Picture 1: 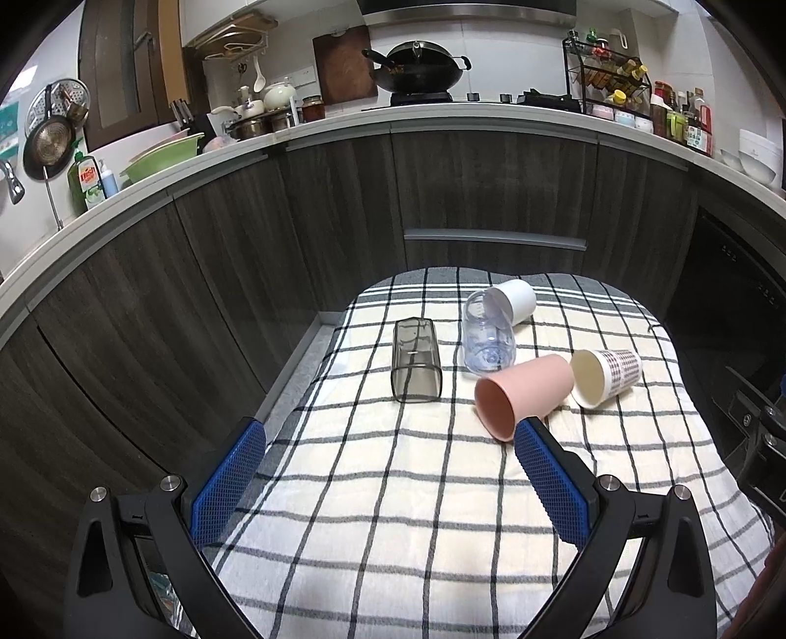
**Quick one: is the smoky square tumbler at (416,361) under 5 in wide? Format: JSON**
{"result": true}

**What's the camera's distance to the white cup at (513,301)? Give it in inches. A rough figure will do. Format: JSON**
{"result_in": 16}

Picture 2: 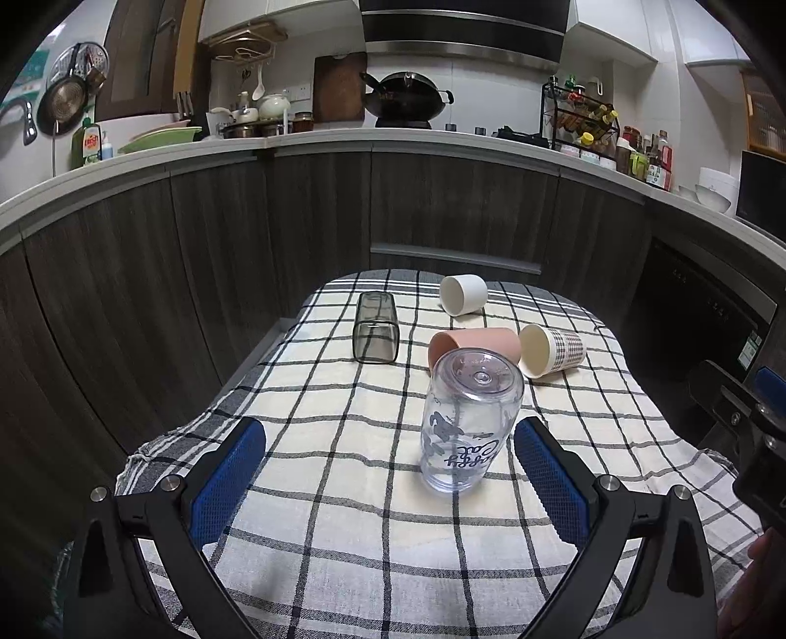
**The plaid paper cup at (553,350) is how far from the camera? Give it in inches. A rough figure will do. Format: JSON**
{"result_in": 13}

